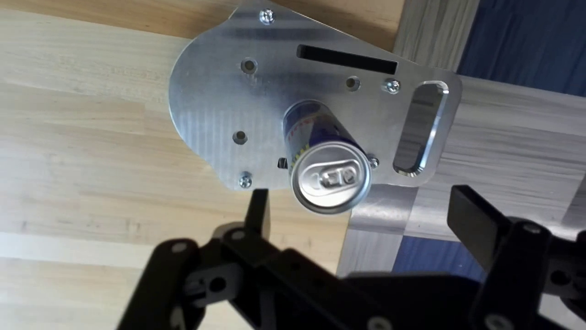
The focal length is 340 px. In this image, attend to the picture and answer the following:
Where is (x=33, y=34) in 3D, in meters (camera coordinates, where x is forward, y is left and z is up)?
(0.299, 0.234, 0.117)

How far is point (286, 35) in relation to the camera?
0.984 feet

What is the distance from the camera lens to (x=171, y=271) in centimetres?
9.8

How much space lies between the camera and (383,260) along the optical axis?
4.889 ft

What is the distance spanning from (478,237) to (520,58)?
1.32 metres

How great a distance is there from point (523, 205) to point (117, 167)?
1.62 meters

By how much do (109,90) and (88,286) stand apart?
242 mm

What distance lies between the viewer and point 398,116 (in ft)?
1.09

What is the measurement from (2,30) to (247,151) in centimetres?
23.8

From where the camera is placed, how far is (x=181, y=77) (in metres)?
0.31

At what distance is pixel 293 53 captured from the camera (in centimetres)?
30.6

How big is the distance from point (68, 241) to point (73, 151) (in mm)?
110

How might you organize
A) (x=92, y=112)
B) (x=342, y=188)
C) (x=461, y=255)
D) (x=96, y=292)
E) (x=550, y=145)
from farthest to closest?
(x=461, y=255) → (x=550, y=145) → (x=96, y=292) → (x=92, y=112) → (x=342, y=188)

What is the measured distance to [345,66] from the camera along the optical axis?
31.3 cm

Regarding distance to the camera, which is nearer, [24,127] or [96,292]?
[24,127]

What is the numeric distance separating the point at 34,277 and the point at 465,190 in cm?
46.8

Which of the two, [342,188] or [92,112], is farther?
[92,112]

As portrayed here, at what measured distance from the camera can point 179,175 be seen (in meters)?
0.36

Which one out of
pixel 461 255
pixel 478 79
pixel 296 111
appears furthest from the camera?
pixel 461 255

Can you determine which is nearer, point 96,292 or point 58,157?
point 58,157

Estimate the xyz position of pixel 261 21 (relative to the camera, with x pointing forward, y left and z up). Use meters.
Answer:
(0.296, 0.030, 0.127)

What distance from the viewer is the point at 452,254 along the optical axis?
1.50 metres

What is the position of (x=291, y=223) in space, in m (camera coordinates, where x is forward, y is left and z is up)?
(0.390, 0.005, -0.067)
